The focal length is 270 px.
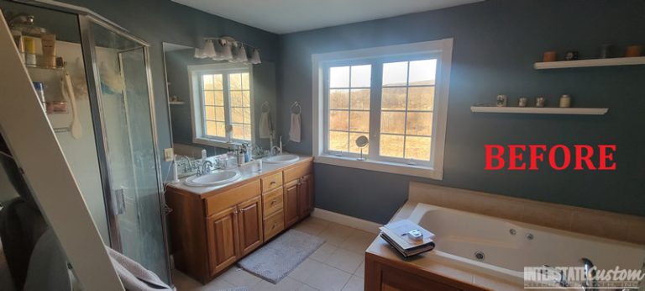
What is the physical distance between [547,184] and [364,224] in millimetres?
1758

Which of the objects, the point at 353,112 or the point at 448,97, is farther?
the point at 353,112

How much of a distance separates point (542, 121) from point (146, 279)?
9.04 feet

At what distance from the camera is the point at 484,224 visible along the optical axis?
2.34m

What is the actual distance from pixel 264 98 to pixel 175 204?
1.60 m

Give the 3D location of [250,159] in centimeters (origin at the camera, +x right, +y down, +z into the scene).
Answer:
(-83, 16, 310)

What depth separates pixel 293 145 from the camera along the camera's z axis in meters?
3.55

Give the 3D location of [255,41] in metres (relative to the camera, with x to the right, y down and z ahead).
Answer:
(-0.77, -1.20, 3.08)

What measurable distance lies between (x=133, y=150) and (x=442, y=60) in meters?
2.63

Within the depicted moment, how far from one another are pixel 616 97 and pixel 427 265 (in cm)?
185

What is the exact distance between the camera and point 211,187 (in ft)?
7.08

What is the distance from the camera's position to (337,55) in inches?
119

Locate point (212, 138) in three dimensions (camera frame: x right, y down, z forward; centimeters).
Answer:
(-114, -7, 276)

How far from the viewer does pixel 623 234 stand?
1.99 meters

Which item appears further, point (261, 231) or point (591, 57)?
point (261, 231)

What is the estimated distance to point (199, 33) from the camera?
248 centimetres

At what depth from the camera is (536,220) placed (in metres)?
2.26

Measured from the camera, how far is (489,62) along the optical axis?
2297 mm

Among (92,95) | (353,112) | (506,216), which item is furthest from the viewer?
(353,112)

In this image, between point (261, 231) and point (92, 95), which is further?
point (261, 231)

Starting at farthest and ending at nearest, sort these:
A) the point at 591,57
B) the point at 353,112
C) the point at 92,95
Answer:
the point at 353,112 > the point at 591,57 > the point at 92,95

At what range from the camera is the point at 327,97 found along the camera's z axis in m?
3.26

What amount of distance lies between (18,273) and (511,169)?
294 cm
